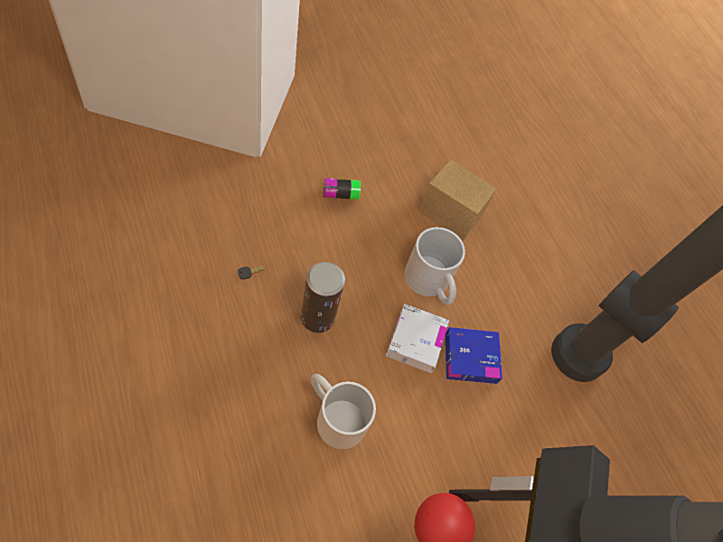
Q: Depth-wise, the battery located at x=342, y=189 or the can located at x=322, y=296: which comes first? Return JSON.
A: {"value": "can"}
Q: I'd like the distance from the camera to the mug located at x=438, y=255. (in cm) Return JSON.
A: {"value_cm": 102.7}
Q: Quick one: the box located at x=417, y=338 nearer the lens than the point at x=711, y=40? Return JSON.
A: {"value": true}
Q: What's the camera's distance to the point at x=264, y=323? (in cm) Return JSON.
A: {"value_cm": 94.0}
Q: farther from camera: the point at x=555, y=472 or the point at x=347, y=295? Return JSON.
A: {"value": "point at x=347, y=295"}
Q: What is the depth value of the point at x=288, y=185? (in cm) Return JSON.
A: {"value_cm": 107.5}
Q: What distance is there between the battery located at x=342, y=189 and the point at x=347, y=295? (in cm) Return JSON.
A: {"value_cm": 19.1}
